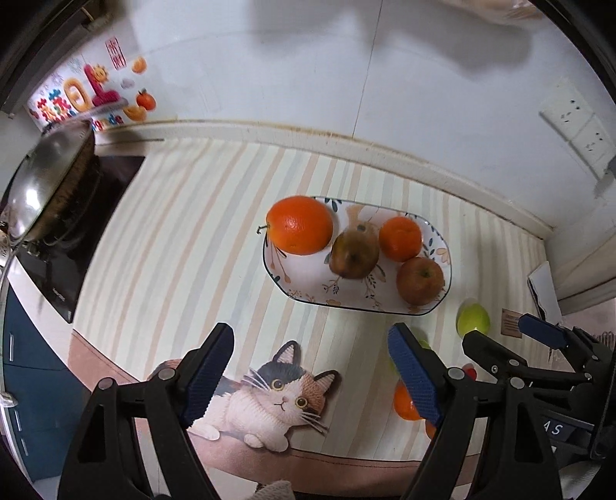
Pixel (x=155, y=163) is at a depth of 39.5 centimeters.
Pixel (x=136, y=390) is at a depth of 5.8 centimeters.
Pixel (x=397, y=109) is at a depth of 28.6 centimeters.
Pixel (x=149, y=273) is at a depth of 31.8 centimeters.
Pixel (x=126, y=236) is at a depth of 33.8 centimeters.
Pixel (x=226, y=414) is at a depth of 25.6 centimeters.
